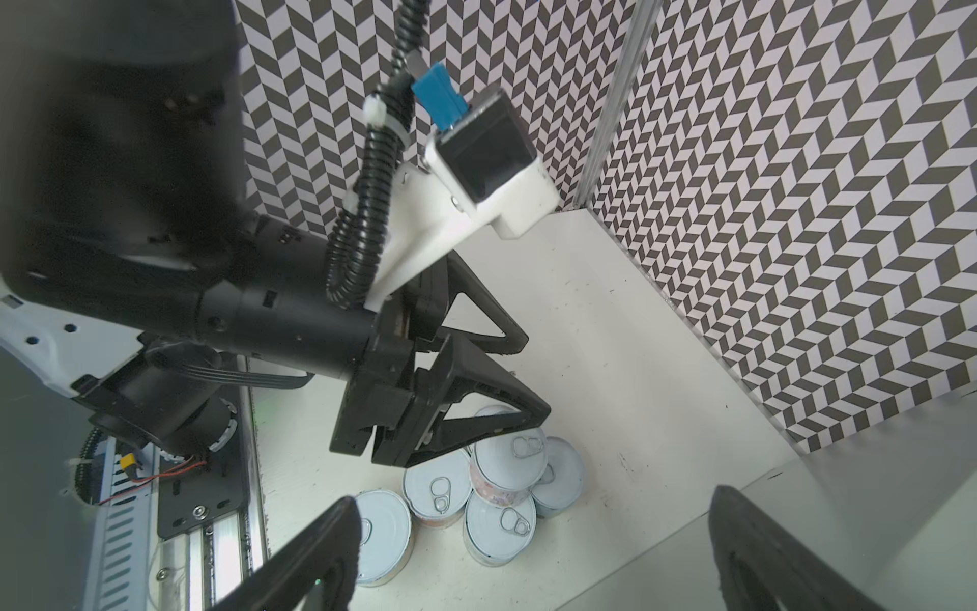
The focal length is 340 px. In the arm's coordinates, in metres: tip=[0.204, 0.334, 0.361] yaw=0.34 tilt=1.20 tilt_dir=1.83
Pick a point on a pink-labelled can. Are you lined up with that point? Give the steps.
Pink-labelled can: at (435, 482)
Spot straight below the gripper: (452, 610)
Offset right in the image ≈ -0.031 m
Offset up in the image ≈ 0.095 m
Image right, in the arm's axes = (cos(yaw), sin(yaw)) = (cos(0.34), sin(0.34)) = (0.943, 0.333)
Image up, in the arm's axes = (-sin(yaw), cos(yaw)) = (-0.333, 0.943)
Move = offset right × image right + offset up × image up = -0.031 × (0.943, 0.333) + 0.095 × (-0.333, 0.943) = (-0.061, 0.079) m
Target = tip + move = (0.204, 0.334) + (-0.061, 0.079) = (0.143, 0.413) m
Distance to move = √((-0.061)² + 0.079²) = 0.100 m
Lined up (within 0.02 m)? 0.100 ≥ 0.02, so no
